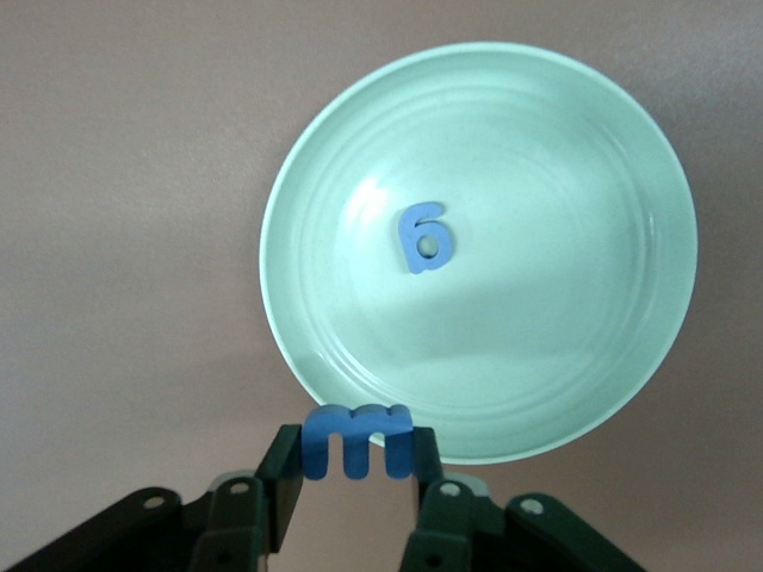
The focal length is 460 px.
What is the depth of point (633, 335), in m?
0.225
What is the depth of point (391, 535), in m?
0.288
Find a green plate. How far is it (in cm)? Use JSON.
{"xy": [560, 238], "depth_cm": 22.7}
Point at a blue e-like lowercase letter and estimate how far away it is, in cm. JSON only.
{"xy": [426, 234], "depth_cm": 22.7}
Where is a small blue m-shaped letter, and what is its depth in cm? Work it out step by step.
Location: (359, 440)
Edges: (358, 408), (358, 479)
Size in pixels = 479 - 408 = 71 px
Actual size: about 2.5 cm
Distance = focal length * actual size / size in pixels = 460 * 2.5 / 71 = 16.2 cm
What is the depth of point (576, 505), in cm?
27.5
